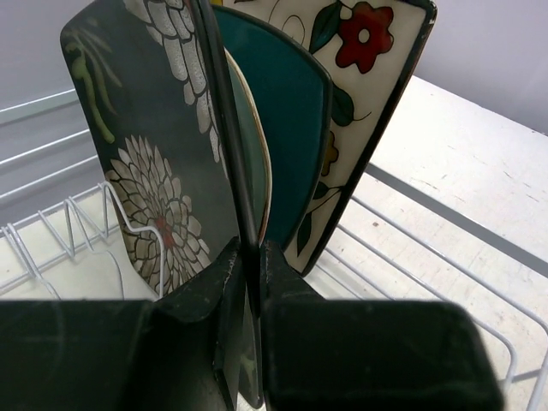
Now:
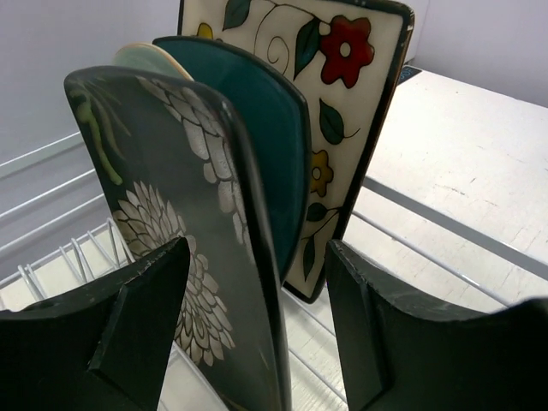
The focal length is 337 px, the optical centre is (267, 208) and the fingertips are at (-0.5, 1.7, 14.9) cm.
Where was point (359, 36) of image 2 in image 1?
[380, 24]
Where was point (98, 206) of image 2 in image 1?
[90, 168]
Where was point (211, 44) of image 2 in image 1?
[220, 9]
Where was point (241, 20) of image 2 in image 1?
out of view
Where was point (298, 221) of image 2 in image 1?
[306, 195]
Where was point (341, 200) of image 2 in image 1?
[344, 180]
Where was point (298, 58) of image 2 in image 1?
[314, 39]
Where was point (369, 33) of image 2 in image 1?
[390, 23]
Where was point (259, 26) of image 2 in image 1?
[275, 3]
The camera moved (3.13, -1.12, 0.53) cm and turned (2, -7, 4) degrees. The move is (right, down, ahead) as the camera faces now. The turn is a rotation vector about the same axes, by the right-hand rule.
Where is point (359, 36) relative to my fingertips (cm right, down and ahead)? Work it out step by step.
In image 1: (380, 24)
Lens distortion: small
Without the rotation = (380, 24) rotated by (-2, 7, -4) degrees = (412, 22)
Shift in x = 412 - 359 = 53 px
Pixels from centre = 412 - 267 = 145 px
Depth = (focal length * move right - pixels from centre * move ahead) / shift = (337 * 3.13 - 145 * 0.53) / 53 = (1054.81 - 76.85) / 53 = 977.96 / 53 = 18.5 cm
Right of the camera = (x - centre x) * depth / focal length = (359 - 267) * 18.5 / 337 = 5.1 cm
Down from the camera = (y - centre y) * depth / focal length = (36 - 208) * 18.5 / 337 = -9.4 cm
Offset = (right, down, depth) - fingertips = (5.1, -9.4, 18.5) - (-0.5, 1.7, 14.9) = (5.6, -11.1, 3.6) cm
Between the fingers? no
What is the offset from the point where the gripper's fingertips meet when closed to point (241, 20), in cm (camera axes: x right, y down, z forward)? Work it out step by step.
In image 1: out of view, so can't triangulate
Depth by eye ~ 24.1 cm
Right of the camera ~ -1.9 cm
Down from the camera ~ -13.6 cm
Offset = (right, down, depth) - fingertips = (-1.9, -13.6, 24.1) - (-0.5, 1.7, 14.9) = (-1.4, -15.3, 9.2) cm
Between the fingers? no
